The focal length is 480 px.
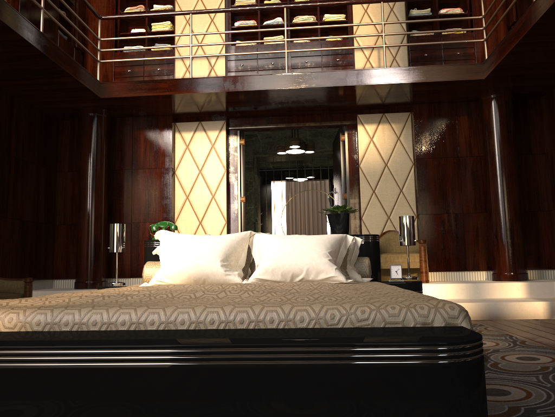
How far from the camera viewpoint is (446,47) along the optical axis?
5.49 metres

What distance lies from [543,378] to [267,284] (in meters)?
1.17

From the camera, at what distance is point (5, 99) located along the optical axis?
4.62 metres

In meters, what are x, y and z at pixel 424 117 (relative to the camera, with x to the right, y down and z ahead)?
(1.61, -1.00, 5.26)

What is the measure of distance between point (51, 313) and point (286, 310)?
60 centimetres

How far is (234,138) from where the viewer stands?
222 inches

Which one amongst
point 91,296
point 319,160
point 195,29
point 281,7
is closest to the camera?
point 91,296

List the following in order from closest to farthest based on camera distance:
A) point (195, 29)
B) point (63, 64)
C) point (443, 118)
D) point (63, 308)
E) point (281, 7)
point (63, 308), point (63, 64), point (281, 7), point (443, 118), point (195, 29)

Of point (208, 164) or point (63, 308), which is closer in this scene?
point (63, 308)

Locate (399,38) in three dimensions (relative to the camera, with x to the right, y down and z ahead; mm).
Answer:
(1393, -1930, 5478)

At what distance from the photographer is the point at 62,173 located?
217 inches

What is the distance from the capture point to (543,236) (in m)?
5.02

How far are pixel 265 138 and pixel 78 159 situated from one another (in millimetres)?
2579

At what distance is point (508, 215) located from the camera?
4.70 metres

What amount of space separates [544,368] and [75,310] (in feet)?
6.38

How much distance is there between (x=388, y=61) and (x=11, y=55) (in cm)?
378

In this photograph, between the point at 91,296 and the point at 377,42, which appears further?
the point at 377,42

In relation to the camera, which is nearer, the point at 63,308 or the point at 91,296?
the point at 63,308

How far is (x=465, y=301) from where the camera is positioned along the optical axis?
13.5 feet

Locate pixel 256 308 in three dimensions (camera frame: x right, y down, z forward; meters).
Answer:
(-0.05, 0.25, 1.19)

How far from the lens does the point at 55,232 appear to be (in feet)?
17.8

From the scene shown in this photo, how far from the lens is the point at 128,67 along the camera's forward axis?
5.76m

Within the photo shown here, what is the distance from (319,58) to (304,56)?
0.57 ft
